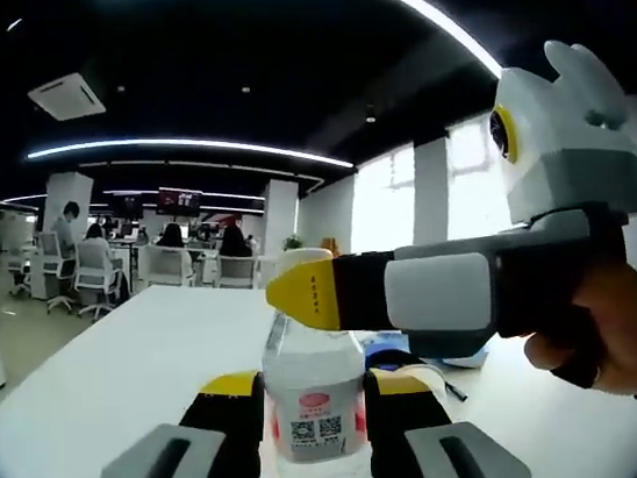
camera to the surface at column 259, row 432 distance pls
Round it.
0.07 m
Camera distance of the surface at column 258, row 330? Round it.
0.49 m
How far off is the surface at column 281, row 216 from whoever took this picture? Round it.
5.70 m
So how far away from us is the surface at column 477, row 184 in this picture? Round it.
2.56 m
